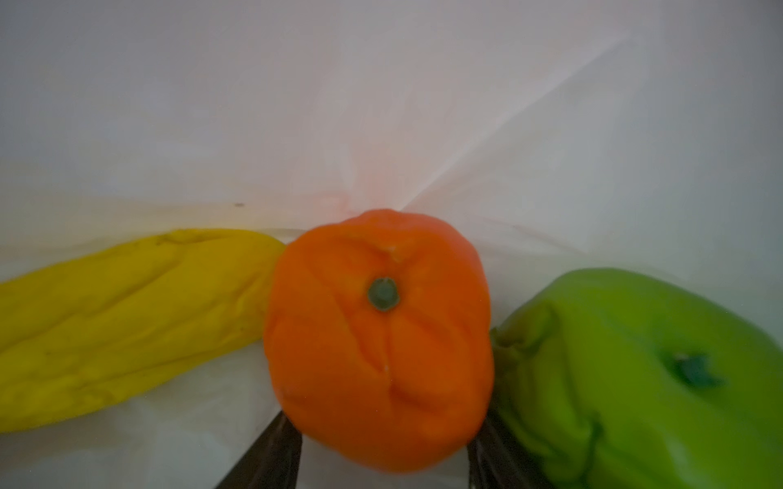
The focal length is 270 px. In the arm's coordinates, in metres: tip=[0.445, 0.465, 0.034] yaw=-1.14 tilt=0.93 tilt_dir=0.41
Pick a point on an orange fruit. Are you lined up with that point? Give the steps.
Orange fruit: pixel (381, 338)
Spot straight below the gripper: (380, 415)
Gap right in the picture ≈ -0.001 m
Gap up in the picture ≈ 0.018 m
Picture right, in the arm's axes = (cos(yaw), sin(yaw)) = (cos(-1.14), sin(-1.14)) = (0.418, -0.909)
Picture up, in the arm's axes = (-sin(yaw), cos(yaw)) = (0.909, 0.418)
Move = gap right × picture right + gap up × picture up = -0.001 × (0.418, -0.909) + 0.018 × (0.909, 0.418) = (0.016, 0.008) m
Goal = tip + move = (0.445, 0.465) + (0.016, 0.008) = (0.461, 0.473) m
Length of the move = √(0.016² + 0.008²) = 0.018 m
Lined up (within 0.02 m)? 0.018 < 0.02, so yes
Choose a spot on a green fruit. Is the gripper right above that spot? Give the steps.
Green fruit: pixel (635, 381)
Spot straight below the gripper: (380, 415)
Gap right in the picture ≈ 0.057 m
Gap up in the picture ≈ 0.008 m
Picture right, in the arm's axes = (cos(yaw), sin(yaw)) = (cos(-1.14), sin(-1.14)) = (0.418, -0.909)
Picture up, in the arm's axes = (-sin(yaw), cos(yaw)) = (0.909, 0.418)
Move = gap right × picture right + gap up × picture up = 0.057 × (0.418, -0.909) + 0.008 × (0.909, 0.418) = (0.031, -0.048) m
Goal = tip + move = (0.445, 0.465) + (0.031, -0.048) = (0.476, 0.417) m
Length of the move = √(0.031² + (-0.048)²) = 0.057 m
Lined up (within 0.02 m)? 0.057 ≥ 0.02, so no
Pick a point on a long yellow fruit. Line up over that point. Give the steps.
Long yellow fruit: pixel (127, 322)
Spot straight below the gripper: (380, 415)
Gap right in the picture ≈ -0.082 m
Gap up in the picture ≈ 0.027 m
Picture right, in the arm's axes = (cos(yaw), sin(yaw)) = (cos(-1.14), sin(-1.14)) = (0.418, -0.909)
Picture up, in the arm's axes = (-sin(yaw), cos(yaw)) = (0.909, 0.418)
Move = gap right × picture right + gap up × picture up = -0.082 × (0.418, -0.909) + 0.027 × (0.909, 0.418) = (-0.010, 0.086) m
Goal = tip + move = (0.445, 0.465) + (-0.010, 0.086) = (0.435, 0.551) m
Length of the move = √((-0.010)² + 0.086²) = 0.087 m
Lined up to begin with (within 0.02 m)? 0.087 ≥ 0.02, so no
